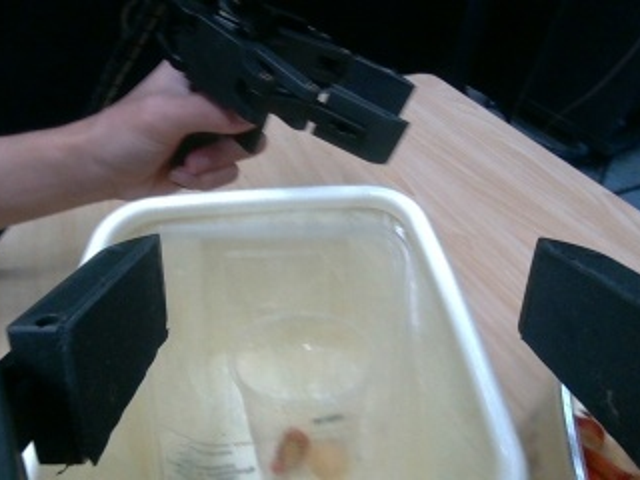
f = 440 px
- I want to know how far the tub near (277, 207) is from the camera. (in centimeters) Answer in a sentence.
- The z-distance from the camera to the tub near (277, 207) is 22.0 cm.
- Which of the point at (229, 93) and the point at (217, 403) is at the front, depth-wise? Answer in a sentence.
- In the comparison between the point at (229, 93) and the point at (217, 403), the closer to the camera is the point at (229, 93).
- Give me the range from the camera to the point at (421, 163). (in centimeters) Answer in a sentence.
- From the viewpoint of this photo, the point at (421, 163) is 50.0 cm away.
- depth from camera for the point at (207, 303)
(in centimeters) Answer in a sentence.
- From the viewpoint of this photo, the point at (207, 303) is 26.0 cm away.
- Please report how much more distance separates the camera from the point at (437, 203) than from the point at (299, 221). (in centimeters) Answer in a sentence.
- How much farther the point at (437, 203) is than the point at (299, 221) from the camera: 22.3 cm.
- How far back from the lens is the point at (231, 445)? (in centimeters) Answer in a sentence.
- The estimated depth of the point at (231, 445) from the camera is 26.6 cm.
